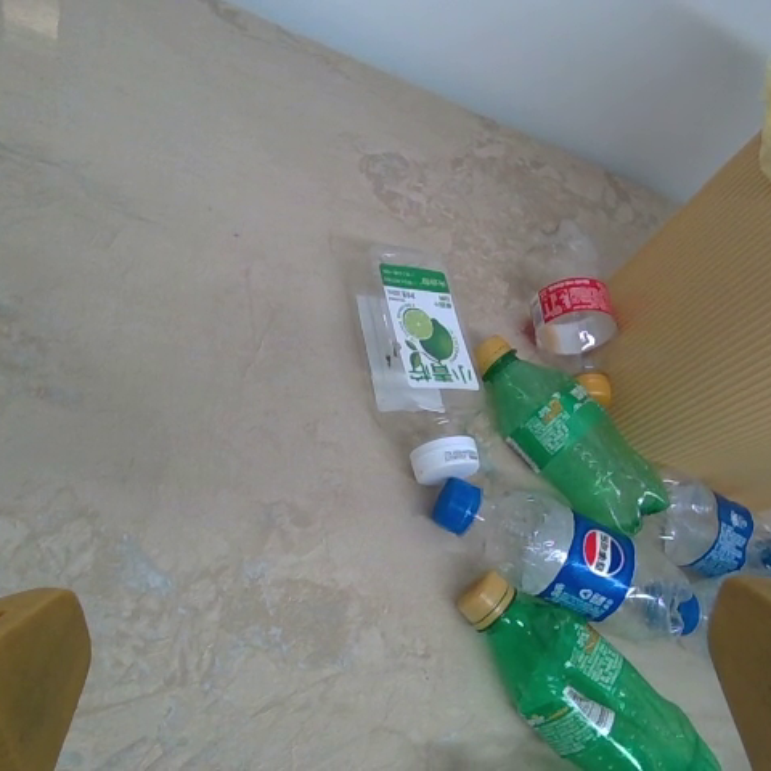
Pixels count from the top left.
Horizontal side of the green bottle near (574, 686) where the fingertips appear: left
The vertical direction in the picture that takes the green bottle near (574, 686) to the Pepsi bottle near (562, 558) is up.
Horizontal direction the Pepsi bottle near (562, 558) must be moved in the image to align with the gripper: left.
